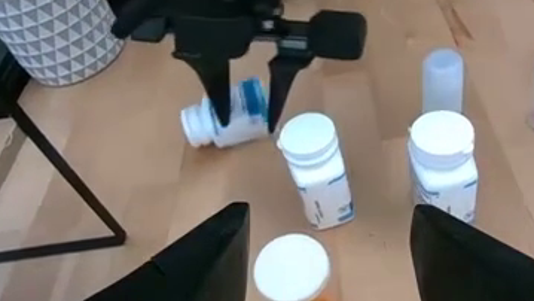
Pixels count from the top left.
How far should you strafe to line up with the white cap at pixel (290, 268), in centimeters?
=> 1.0cm left.
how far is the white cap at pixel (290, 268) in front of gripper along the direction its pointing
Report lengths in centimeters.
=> About 14.8cm.
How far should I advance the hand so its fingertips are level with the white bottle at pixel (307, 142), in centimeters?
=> About 21.2cm.
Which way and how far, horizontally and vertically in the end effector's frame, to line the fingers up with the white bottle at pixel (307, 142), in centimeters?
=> 0.1cm right / 5.4cm down.
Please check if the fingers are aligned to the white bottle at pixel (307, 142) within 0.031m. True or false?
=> False.
